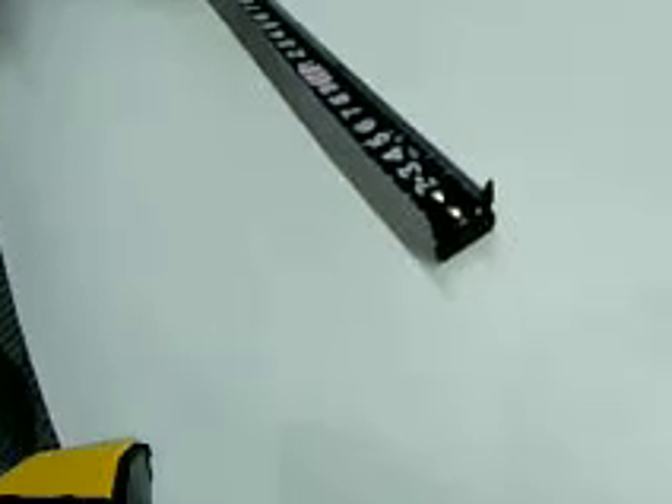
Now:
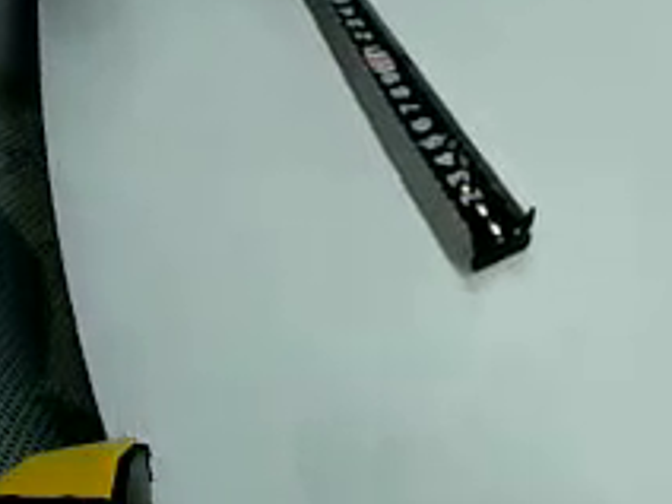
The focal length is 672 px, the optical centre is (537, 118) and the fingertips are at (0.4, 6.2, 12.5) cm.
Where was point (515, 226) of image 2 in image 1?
[476, 206]
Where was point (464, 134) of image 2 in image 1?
[410, 127]
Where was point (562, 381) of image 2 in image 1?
[552, 360]
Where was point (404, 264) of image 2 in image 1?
[368, 264]
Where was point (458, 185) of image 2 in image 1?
[410, 177]
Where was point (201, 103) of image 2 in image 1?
[142, 143]
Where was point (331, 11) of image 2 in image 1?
[261, 36]
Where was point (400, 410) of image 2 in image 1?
[384, 415]
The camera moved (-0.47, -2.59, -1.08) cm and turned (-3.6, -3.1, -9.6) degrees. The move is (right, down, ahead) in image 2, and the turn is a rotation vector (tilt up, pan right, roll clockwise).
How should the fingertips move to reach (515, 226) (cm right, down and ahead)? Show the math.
Same point in image 1: (476, 206)
Lens distortion: small
Without the rotation = (476, 206) rotated by (3.6, 3.1, 9.6) degrees = (502, 155)
Disparity in y = 155 - 226 = -71 px
Pixels from centre = 155 - 118 = 37 px
Depth = (focal length * move down - pixels from centre * move ahead) / disparity = (672 * (-2.59) - 37 * (-1.08)) / (-71) = (-1740.48 - (-39.96)) / (-71) = -1700.52 / (-71) = 24.0 cm
Right of the camera = (x - centre x) * depth / focal length = (515 - 537) * 24.0 / 672 = -0.8 cm
Down from the camera = (y - centre y) * depth / focal length = (226 - 118) * 24.0 / 672 = 3.9 cm
From the fingertips = (right, down, depth) - fingertips = (-0.8, 3.9, 24.0) - (0.4, 6.2, 12.5) = (-1.2, -2.3, 11.5) cm
If I closed now, would that point be between the fingertips? no
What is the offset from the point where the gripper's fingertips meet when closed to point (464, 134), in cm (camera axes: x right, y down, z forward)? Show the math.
Same point in image 1: (410, 127)
Lens distortion: small
Without the rotation = (410, 127) rotated by (3.6, 3.1, 9.6) degrees = (451, 67)
Disparity in y = 67 - 134 = -67 px
Pixels from centre = 67 - 118 = -51 px
Depth = (focal length * move down - pixels from centre * move ahead) / disparity = (672 * (-2.59) - (-51) * (-1.08)) / (-67) = (-1740.48 - 55.08) / (-67) = -1795.56 / (-67) = 26.8 cm
Right of the camera = (x - centre x) * depth / focal length = (464 - 537) * 26.8 / 672 = -2.9 cm
Down from the camera = (y - centre y) * depth / focal length = (134 - 118) * 26.8 / 672 = 0.6 cm
From the fingertips = (right, down, depth) - fingertips = (-2.9, 0.6, 26.8) - (0.4, 6.2, 12.5) = (-3.3, -5.6, 14.3) cm
If I closed now, would that point be between the fingertips? no
